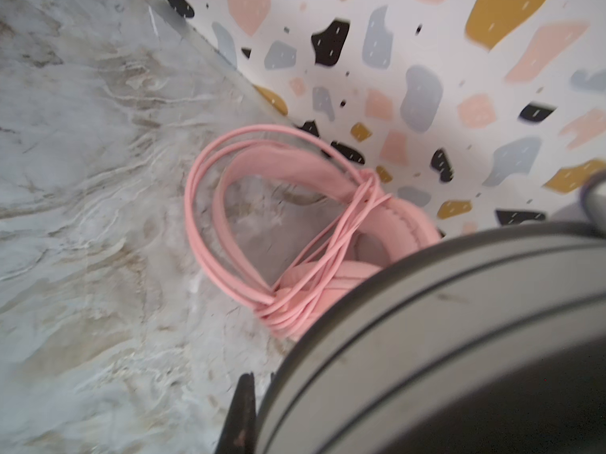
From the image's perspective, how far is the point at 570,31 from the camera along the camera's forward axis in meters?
0.212

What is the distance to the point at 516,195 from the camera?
31.3 cm

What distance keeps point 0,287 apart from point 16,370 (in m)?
0.052

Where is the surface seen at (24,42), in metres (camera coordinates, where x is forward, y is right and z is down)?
(0.192, -0.223, -0.139)

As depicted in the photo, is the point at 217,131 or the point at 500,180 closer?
the point at 217,131

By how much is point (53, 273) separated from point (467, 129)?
0.366 meters

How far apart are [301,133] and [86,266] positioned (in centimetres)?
24.5

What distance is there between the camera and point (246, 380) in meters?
0.087

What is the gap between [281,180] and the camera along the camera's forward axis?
0.291 meters

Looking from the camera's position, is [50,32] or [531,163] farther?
[531,163]

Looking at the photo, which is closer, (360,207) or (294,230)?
(360,207)

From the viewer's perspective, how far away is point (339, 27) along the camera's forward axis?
254 millimetres

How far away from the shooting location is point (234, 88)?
0.290m

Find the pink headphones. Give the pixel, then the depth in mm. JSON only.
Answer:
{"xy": [303, 161], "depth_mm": 269}

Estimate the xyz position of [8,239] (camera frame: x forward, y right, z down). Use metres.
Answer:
(0.157, -0.202, 0.008)

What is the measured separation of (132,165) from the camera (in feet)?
0.697

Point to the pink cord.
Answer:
(203,236)

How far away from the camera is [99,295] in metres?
0.177

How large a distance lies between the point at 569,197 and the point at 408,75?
0.624ft
